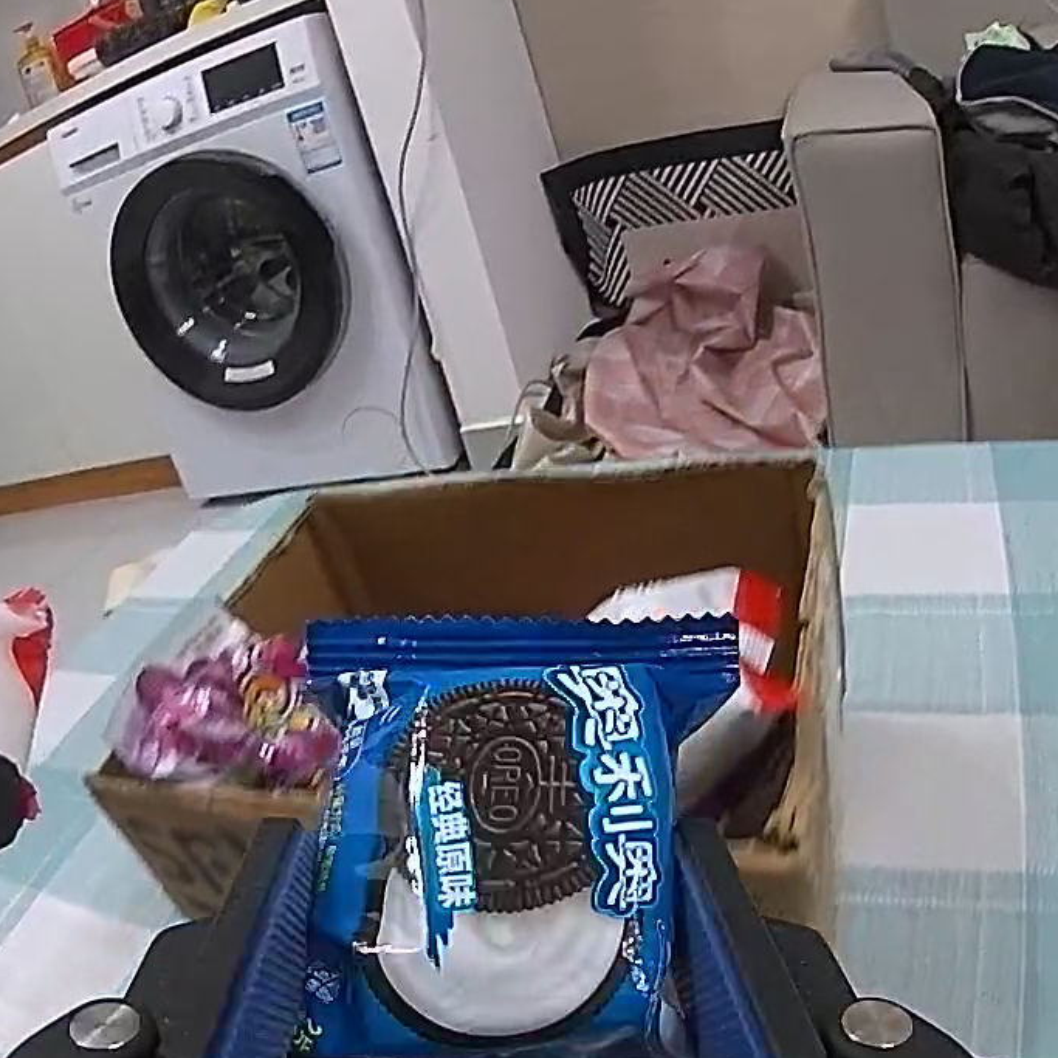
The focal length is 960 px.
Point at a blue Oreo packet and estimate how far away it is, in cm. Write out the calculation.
Position in the image: (498, 866)
Edges: (317, 848), (678, 859)
Apparent size = √((678 - 317)² + (859 - 848)²) = 361 px
True size ≈ 4.3 cm
Depth = focal length · true size / apparent size = 960 · 4.3 / 361 = 11.4 cm
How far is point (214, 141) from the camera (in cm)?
138.9
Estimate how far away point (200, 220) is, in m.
1.540
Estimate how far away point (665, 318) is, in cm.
176.8
